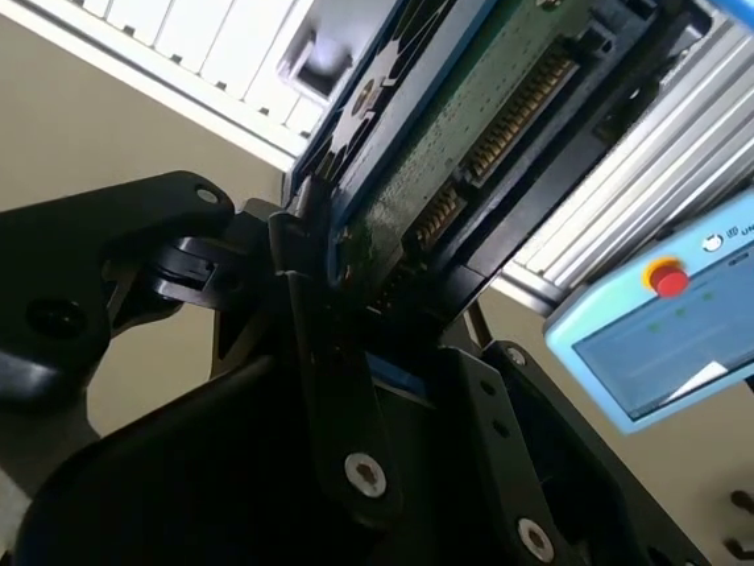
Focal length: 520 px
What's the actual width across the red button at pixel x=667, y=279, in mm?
approx. 30mm

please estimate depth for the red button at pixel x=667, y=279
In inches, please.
approx. 18.1in

